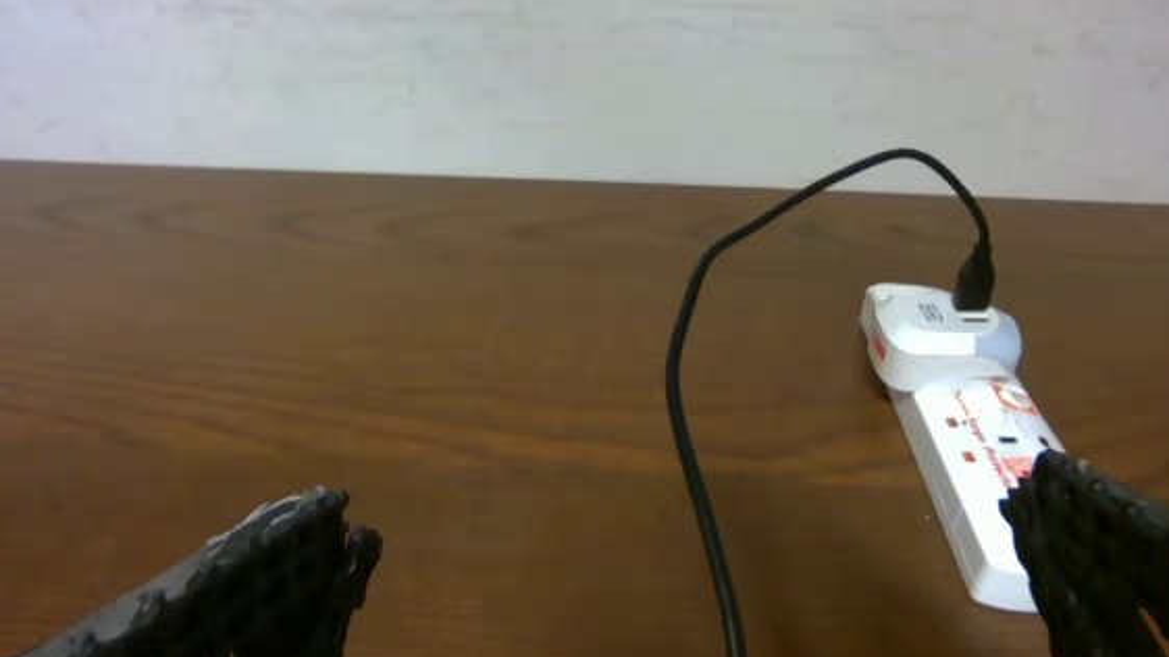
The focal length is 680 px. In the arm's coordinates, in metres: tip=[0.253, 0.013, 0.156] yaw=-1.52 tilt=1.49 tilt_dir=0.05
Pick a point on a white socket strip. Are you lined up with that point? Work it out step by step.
White socket strip: at (978, 466)
Where the gripper would land if lowered straight down: below the image
Gap right in the image ≈ 0.144 m
Gap up in the image ≈ 0.153 m
Image right, in the arm's axes = (cos(yaw), sin(yaw)) = (cos(-1.52), sin(-1.52)) = (0.051, -0.999)
Image up, in the arm's axes = (-sin(yaw), cos(yaw)) = (0.999, 0.051)
Move = gap right × image right + gap up × image up = 0.144 × (0.051, -0.999) + 0.153 × (0.999, 0.051) = (0.160, -0.136) m
Goal = tip + move = (0.253, 0.013) + (0.160, -0.136) = (0.413, -0.123) m
Length of the move = √(0.160² + (-0.136)²) = 0.210 m
Lined up (within 0.02 m)? 0.210 ≥ 0.02, so no
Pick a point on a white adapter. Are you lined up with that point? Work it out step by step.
White adapter: at (937, 325)
Where the gripper would land if lowered straight down: below the image
Gap right in the image ≈ 0.151 m
Gap up in the image ≈ 0.239 m
Image right, in the arm's axes = (cos(yaw), sin(yaw)) = (cos(-1.52), sin(-1.52)) = (0.051, -0.999)
Image up, in the arm's axes = (-sin(yaw), cos(yaw)) = (0.999, 0.051)
Move = gap right × image right + gap up × image up = 0.151 × (0.051, -0.999) + 0.239 × (0.999, 0.051) = (0.246, -0.139) m
Goal = tip + move = (0.253, 0.013) + (0.246, -0.139) = (0.499, -0.126) m
Length of the move = √(0.246² + (-0.139)²) = 0.283 m
Lined up (within 0.02 m)? 0.283 ≥ 0.02, so no
